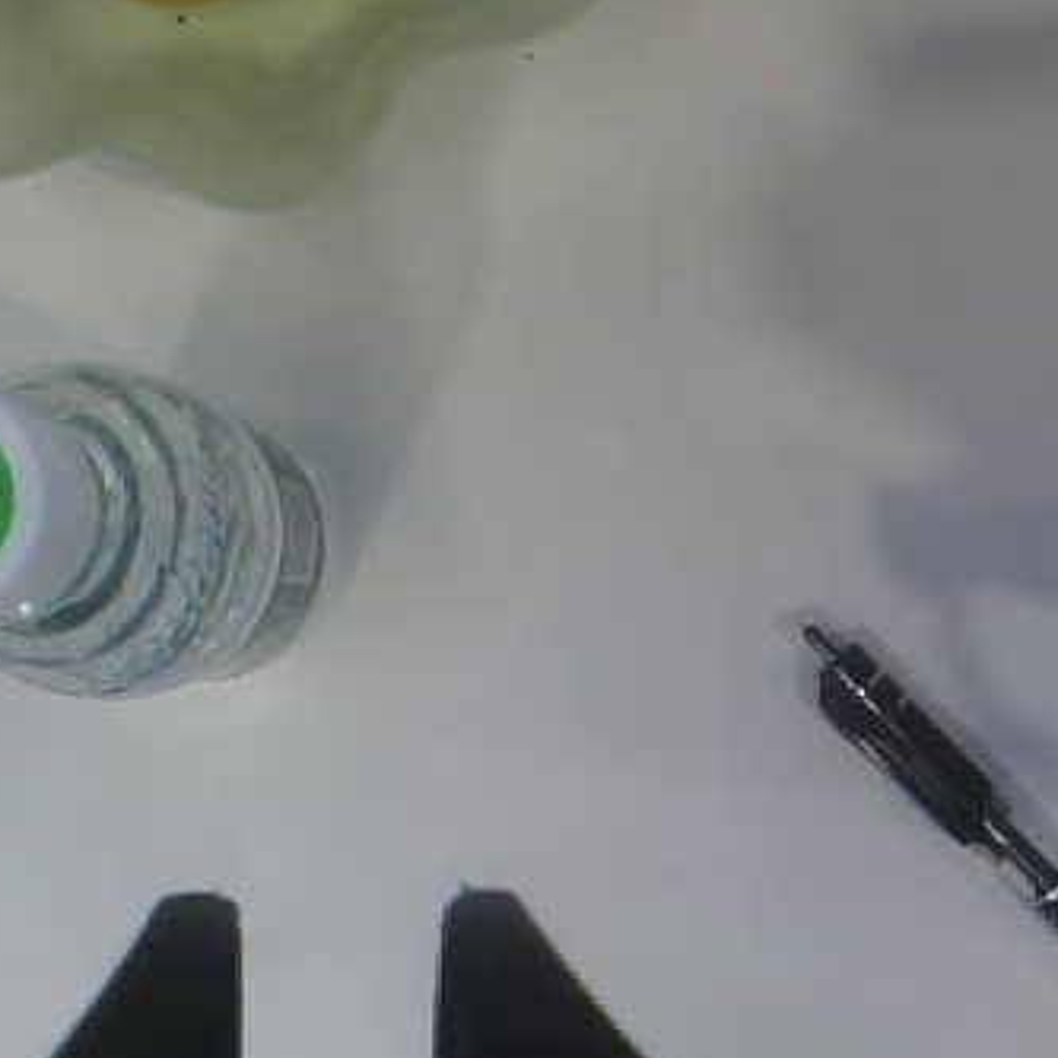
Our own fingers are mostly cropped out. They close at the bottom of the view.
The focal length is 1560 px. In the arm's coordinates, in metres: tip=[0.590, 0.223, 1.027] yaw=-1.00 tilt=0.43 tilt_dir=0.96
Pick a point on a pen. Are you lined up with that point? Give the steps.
Pen: pixel (865, 703)
Where the gripper would land: (508, 763)
Gap right in the image ≈ 0.079 m
Gap up in the image ≈ 0.016 m
Image right, in the arm's axes = (cos(yaw), sin(yaw)) = (cos(-1.00), sin(-1.00)) = (0.540, -0.841)
Image up, in the arm's axes = (-sin(yaw), cos(yaw)) = (0.841, 0.540)
Move = gap right × image right + gap up × image up = 0.079 × (0.540, -0.841) + 0.016 × (0.841, 0.540) = (0.056, -0.058) m
New position = tip + move = (0.590, 0.223) + (0.056, -0.058) = (0.646, 0.165) m
Length of the move = √(0.056² + (-0.058)²) = 0.081 m
Lined up (within 0.02 m)? 0.081 ≥ 0.02, so no
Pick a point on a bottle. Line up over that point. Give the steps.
Bottle: pixel (103, 538)
Where the gripper would land: (508, 763)
Gap right in the image ≈ -0.049 m
Gap up in the image ≈ 0.044 m
Image right, in the arm's axes = (cos(yaw), sin(yaw)) = (cos(-1.00), sin(-1.00)) = (0.540, -0.841)
Image up, in the arm's axes = (-sin(yaw), cos(yaw)) = (0.841, 0.540)
Move = gap right × image right + gap up × image up = -0.049 × (0.540, -0.841) + 0.044 × (0.841, 0.540) = (0.011, 0.065) m
New position = tip + move = (0.590, 0.223) + (0.011, 0.065) = (0.601, 0.288) m
Length of the move = √(0.011² + 0.065²) = 0.066 m
Lined up to begin with (within 0.02 m)? 0.066 ≥ 0.02, so no
